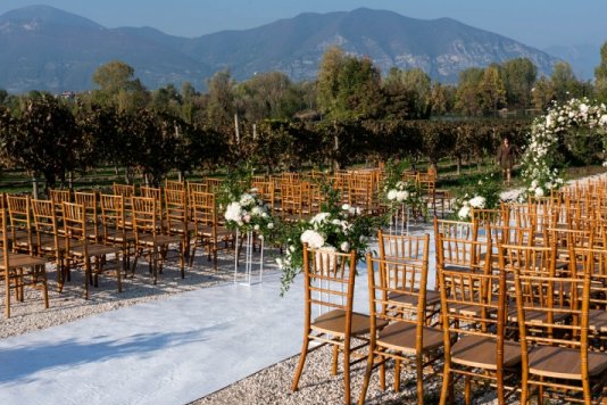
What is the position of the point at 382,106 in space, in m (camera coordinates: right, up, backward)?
(7.11, 8.64, -62.80)

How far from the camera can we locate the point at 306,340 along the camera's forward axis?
5148 millimetres

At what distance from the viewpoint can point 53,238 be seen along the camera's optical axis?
29.6ft

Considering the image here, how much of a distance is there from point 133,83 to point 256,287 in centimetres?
6861

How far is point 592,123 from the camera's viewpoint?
1406 centimetres

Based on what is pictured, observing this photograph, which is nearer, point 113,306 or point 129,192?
point 113,306

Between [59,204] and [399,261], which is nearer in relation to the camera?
[399,261]

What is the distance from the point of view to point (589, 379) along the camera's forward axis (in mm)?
4143

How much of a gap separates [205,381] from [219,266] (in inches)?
175

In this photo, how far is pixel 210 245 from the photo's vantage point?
9.95 metres

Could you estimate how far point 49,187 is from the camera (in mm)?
15492

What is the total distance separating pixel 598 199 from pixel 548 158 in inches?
160

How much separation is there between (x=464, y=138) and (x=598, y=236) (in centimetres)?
2166

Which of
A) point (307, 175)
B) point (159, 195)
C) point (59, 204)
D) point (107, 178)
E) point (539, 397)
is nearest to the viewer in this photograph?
point (539, 397)

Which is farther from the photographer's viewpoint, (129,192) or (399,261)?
(129,192)

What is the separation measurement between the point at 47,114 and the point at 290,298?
910cm

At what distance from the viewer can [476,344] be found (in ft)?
15.3

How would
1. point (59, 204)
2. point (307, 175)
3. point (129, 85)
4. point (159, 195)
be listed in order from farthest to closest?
point (129, 85), point (307, 175), point (159, 195), point (59, 204)

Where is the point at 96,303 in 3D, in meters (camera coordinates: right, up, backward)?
(-2.26, -1.09, -7.85)

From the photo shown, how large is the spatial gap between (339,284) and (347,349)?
357 centimetres

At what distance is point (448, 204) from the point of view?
644 inches

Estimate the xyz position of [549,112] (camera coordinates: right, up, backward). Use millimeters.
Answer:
(5230, 1920, -14769)

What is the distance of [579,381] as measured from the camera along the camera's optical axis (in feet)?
15.6
